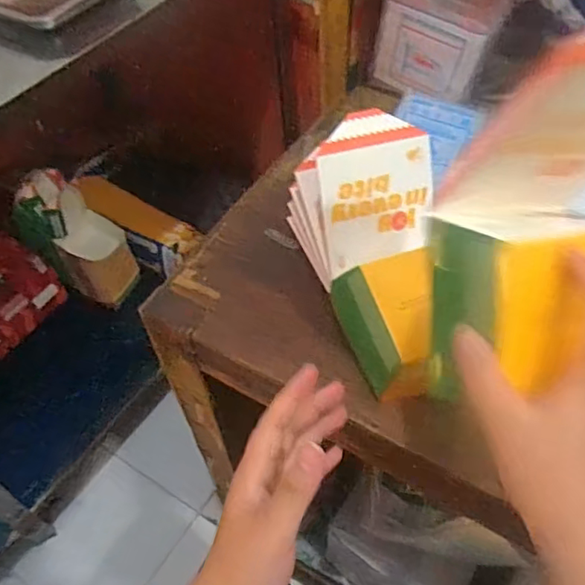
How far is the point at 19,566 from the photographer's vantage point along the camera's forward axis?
3.727ft

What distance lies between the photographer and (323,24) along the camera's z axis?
0.652 metres

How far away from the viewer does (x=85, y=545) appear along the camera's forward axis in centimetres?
120.9

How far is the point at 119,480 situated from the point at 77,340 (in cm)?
32.4

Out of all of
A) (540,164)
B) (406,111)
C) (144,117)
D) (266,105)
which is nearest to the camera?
(540,164)

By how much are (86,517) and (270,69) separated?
3.218 feet

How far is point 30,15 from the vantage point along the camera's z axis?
80.7cm

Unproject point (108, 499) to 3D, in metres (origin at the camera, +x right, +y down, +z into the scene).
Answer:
(-0.395, 0.444, 1.242)

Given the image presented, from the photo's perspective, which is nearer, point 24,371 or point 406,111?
point 406,111

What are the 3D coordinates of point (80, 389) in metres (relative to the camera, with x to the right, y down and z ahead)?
(-0.482, 0.222, 1.325)

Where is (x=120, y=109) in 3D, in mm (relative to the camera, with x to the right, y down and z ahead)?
(-280, -298, 959)

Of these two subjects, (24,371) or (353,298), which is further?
(24,371)

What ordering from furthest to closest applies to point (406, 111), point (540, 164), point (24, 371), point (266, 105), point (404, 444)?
point (24, 371), point (266, 105), point (406, 111), point (404, 444), point (540, 164)

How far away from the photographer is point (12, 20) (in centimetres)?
80.7

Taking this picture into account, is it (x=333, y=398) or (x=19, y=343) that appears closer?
(x=333, y=398)

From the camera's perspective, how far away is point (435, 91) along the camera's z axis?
0.697 m

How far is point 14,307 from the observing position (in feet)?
4.097

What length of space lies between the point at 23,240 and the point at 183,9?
0.581 metres

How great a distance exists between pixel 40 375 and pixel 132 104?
0.657 meters

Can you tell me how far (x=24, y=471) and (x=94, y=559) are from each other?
239mm

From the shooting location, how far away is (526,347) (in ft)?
0.969

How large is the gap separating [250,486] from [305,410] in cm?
6.2

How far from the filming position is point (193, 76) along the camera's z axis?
3.338 ft
